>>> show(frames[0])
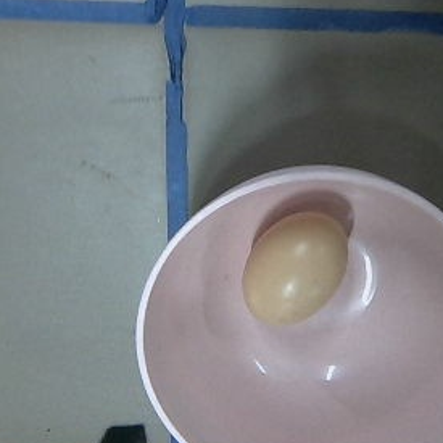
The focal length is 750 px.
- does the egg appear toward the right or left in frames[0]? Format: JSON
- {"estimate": "right"}
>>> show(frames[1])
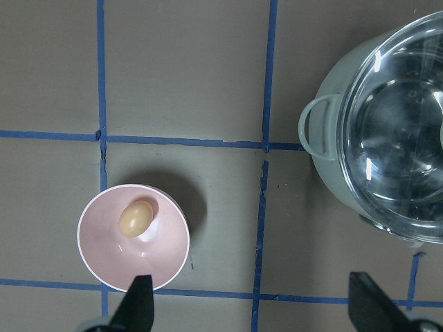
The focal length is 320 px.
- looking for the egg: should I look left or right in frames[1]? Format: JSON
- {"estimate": "left"}
